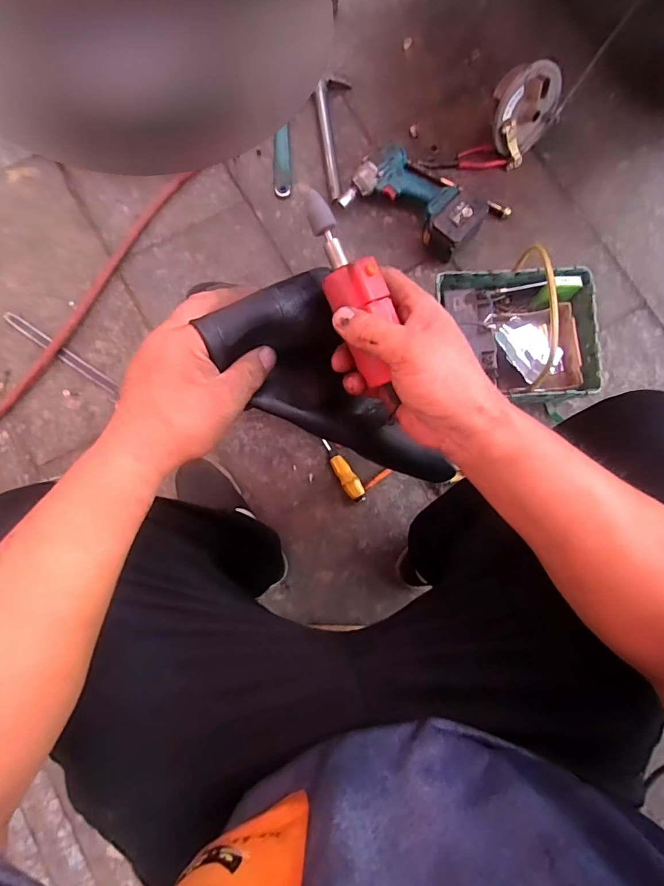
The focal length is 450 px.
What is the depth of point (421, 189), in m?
0.86
